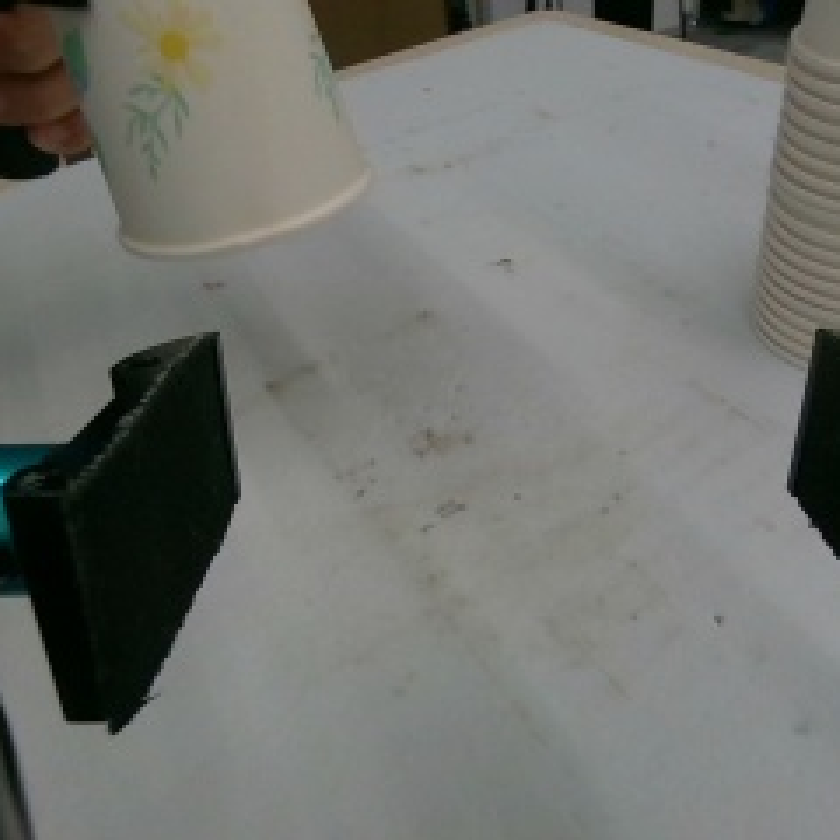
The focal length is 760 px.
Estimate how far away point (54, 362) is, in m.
0.324
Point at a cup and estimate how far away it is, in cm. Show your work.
Position in the image: (225, 138)
Edge pixels: (95, 145), (330, 74)
Apparent size = √((330 − 95)² + (145 − 74)²) = 245 px
True size ≈ 5.7 cm
Depth = focal length × true size / apparent size = 760 × 5.7 / 245 = 17.7 cm
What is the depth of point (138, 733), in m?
0.192
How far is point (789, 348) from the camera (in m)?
0.265
